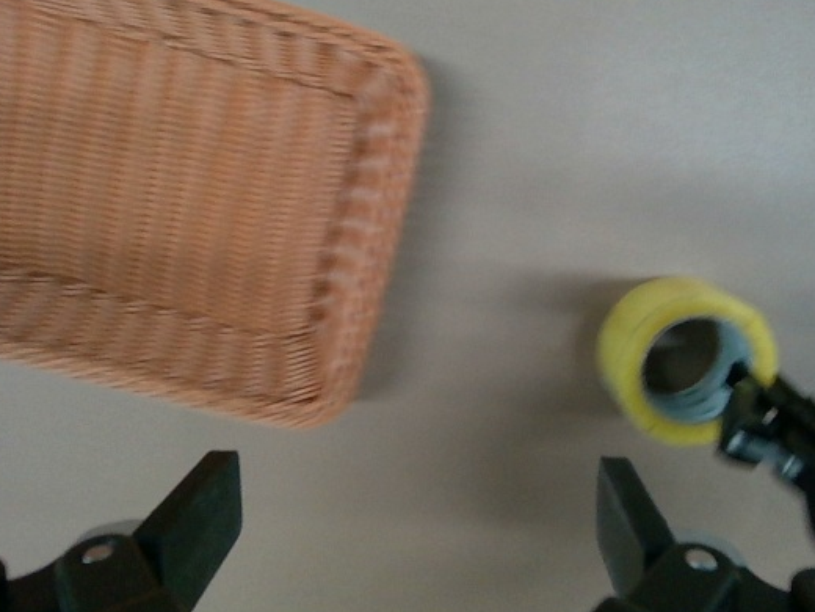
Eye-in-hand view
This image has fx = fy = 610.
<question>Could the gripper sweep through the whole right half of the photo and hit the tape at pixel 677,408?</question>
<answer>yes</answer>
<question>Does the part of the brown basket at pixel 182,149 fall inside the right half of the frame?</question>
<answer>no</answer>
